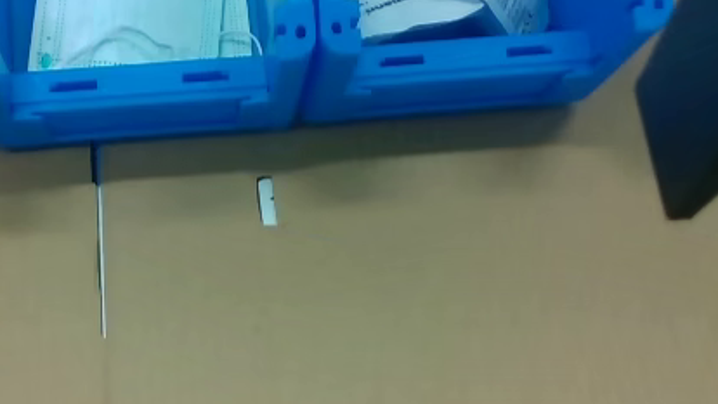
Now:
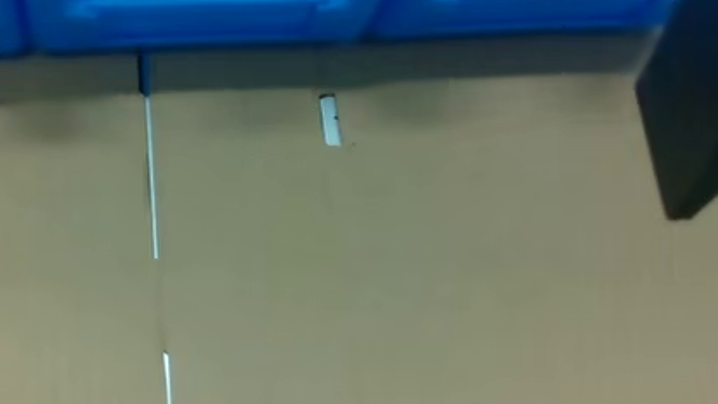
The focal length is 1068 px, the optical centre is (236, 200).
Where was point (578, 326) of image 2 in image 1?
[493, 386]
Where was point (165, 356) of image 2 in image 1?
out of view
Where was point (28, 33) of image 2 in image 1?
out of view
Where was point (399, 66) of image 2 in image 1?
[331, 147]
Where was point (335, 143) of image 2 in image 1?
[271, 221]
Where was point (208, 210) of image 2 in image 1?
[152, 289]
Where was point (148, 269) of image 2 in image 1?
[95, 346]
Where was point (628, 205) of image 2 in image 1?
[544, 270]
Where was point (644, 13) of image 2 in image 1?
[553, 91]
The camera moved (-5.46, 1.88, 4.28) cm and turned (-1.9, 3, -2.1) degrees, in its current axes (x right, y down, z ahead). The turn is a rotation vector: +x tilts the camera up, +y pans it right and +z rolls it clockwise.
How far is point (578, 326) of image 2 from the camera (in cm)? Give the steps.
Same point in image 1: (493, 386)
Lens distortion: small
With the camera's turn undone = (493, 386) rotated by (1.9, -3, 2.1) degrees = (427, 356)
Parallax in x = 427 - 578 = -151 px
Pixels from centre = 427 - 236 = 191 px
Depth = (focal length * move right - pixels from centre * move ahead) / parallax = (1068 * (-5.46) - 191 * 4.28) / (-151) = (-5831.28 - 817.48) / (-151) = -6648.76 / (-151) = 44.0 cm
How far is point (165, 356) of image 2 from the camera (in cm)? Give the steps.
Same point in image 1: out of view, so can't triangulate
Estimated depth ~ 42.3 cm
